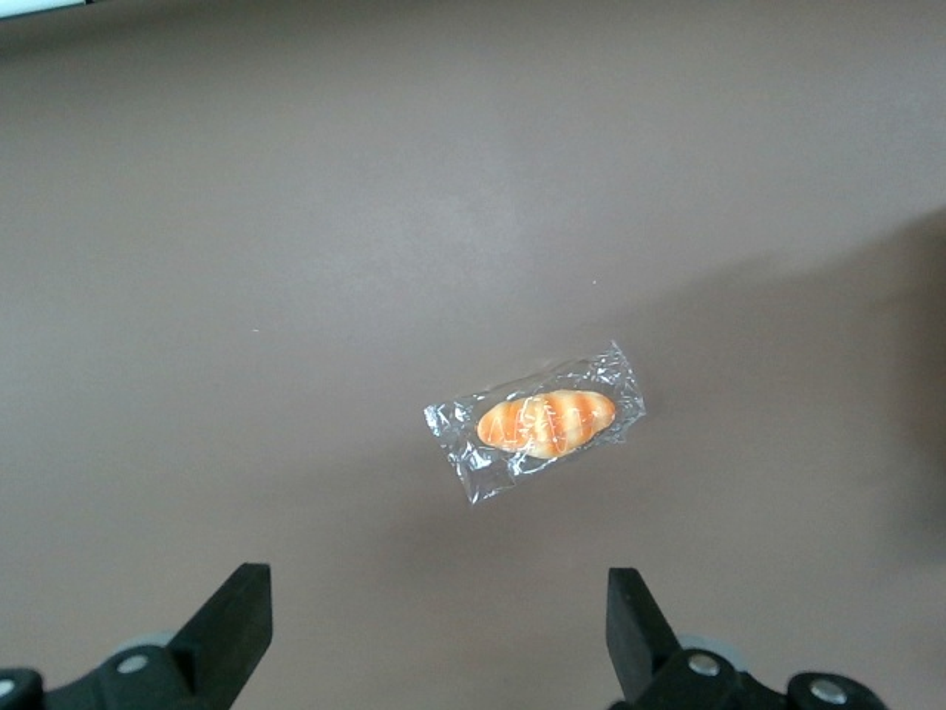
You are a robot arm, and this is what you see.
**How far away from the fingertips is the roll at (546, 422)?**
Around 38.7 cm

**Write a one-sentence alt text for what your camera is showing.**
A small orange and cream bread-shaped item in a clear plastic wrapper lies on a plain grey-brown surface in front of two black gripper fingers.

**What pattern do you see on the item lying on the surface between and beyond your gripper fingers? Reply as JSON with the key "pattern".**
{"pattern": "stripes"}

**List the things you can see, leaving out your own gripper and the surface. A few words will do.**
A bread roll-like item in clear plastic wrapping

